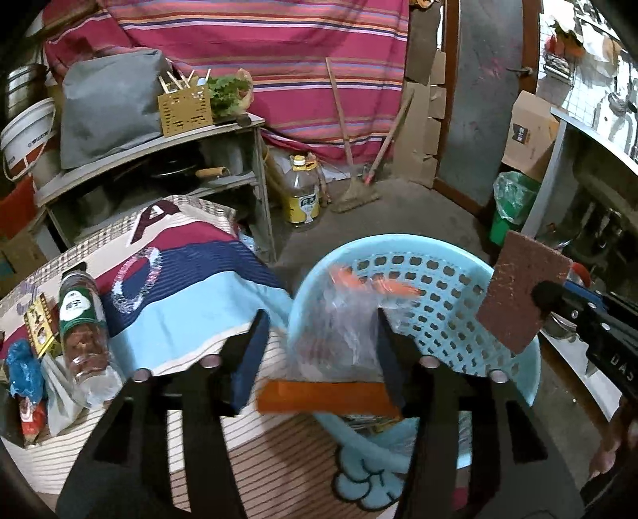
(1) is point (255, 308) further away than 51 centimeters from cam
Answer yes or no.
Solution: no
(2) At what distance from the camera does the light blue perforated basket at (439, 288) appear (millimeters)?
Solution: about 295 millimeters
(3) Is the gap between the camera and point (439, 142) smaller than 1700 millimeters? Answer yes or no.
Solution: yes
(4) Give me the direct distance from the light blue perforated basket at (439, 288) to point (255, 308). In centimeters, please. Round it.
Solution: about 23 centimeters
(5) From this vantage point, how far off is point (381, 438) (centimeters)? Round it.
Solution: about 28 centimeters
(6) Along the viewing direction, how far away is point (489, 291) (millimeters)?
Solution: about 167 millimeters
